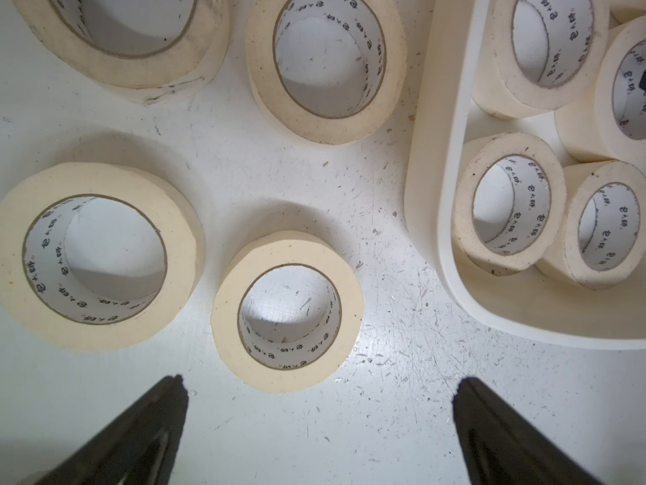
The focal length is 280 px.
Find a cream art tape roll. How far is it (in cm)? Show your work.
Pixel: (83, 319)
Edges: (95, 163), (95, 349)
Apparent size = 349 - 163 = 186 px
Physical size ~ 11.3 cm
Distance = focal length * physical size / apparent size = 280 * 11.3 / 186 = 17.0 cm
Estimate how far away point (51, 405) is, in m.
0.218
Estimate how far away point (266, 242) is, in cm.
20.3
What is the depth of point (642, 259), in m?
0.296
